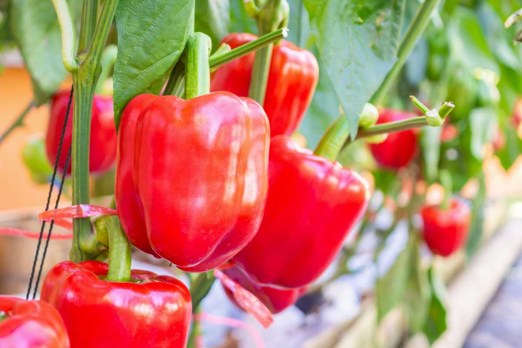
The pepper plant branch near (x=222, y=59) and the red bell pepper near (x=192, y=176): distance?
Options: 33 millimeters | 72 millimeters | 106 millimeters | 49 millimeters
72 millimeters
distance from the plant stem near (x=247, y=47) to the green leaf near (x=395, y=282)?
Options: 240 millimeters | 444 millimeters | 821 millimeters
821 millimeters
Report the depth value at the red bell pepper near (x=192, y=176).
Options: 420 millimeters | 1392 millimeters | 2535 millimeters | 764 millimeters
420 millimeters
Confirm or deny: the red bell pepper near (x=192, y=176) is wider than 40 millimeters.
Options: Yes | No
Yes
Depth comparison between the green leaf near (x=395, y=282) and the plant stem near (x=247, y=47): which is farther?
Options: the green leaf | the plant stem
the green leaf
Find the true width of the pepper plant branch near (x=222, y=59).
9 millimeters.
